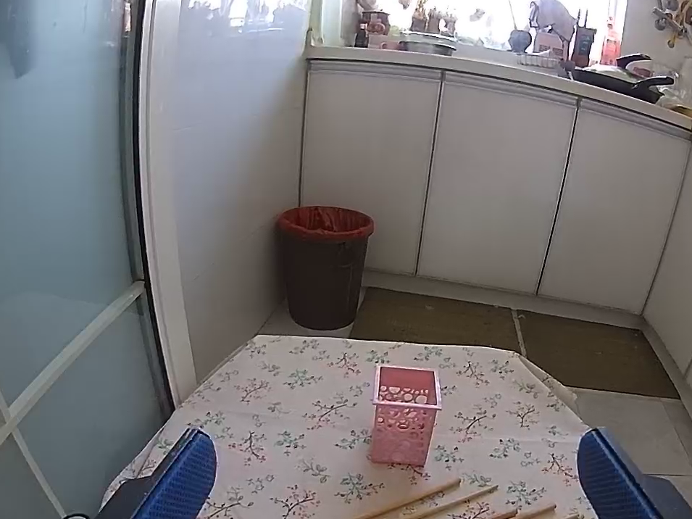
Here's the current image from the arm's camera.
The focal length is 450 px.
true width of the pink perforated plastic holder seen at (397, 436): 7 centimeters
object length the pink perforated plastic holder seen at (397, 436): 12 centimeters
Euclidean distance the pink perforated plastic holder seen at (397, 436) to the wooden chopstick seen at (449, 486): 9 centimeters
